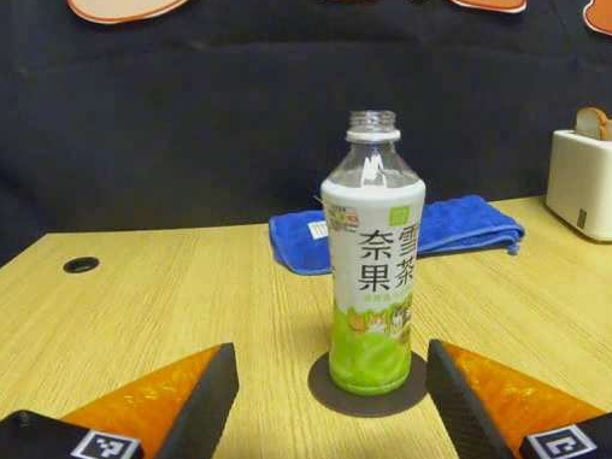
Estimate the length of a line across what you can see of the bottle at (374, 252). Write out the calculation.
Physical size ~ 5.0 cm
Edge pixels: (330, 252), (416, 252)
Apparent size = 416 - 330 = 86 px
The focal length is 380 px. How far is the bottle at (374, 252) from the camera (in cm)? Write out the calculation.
Depth = focal length * physical size / apparent size = 380 * 5.0 / 86 = 22.1 cm
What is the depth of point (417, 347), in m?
0.298
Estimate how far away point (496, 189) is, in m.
0.653
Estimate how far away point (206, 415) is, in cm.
10.3
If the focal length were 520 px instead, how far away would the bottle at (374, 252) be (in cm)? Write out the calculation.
Depth = focal length * physical size / apparent size = 520 * 5.0 / 86 = 30.2 cm
